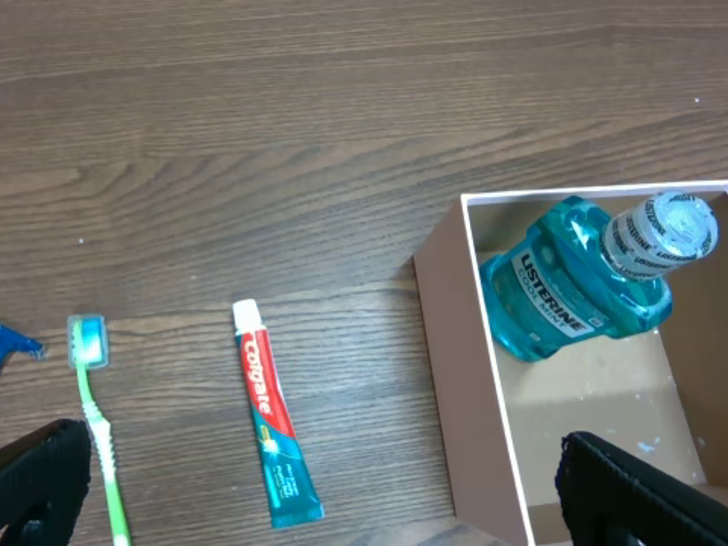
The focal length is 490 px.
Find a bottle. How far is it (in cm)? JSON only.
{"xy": [574, 287], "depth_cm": 24.8}
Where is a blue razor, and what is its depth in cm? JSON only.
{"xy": [14, 342], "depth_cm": 32.0}
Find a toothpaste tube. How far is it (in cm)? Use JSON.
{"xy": [294, 501], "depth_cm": 30.4}
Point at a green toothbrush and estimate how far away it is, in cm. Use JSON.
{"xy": [85, 325], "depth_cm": 32.4}
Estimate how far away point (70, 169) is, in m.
0.372
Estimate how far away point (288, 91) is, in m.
0.410
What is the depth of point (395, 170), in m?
0.395
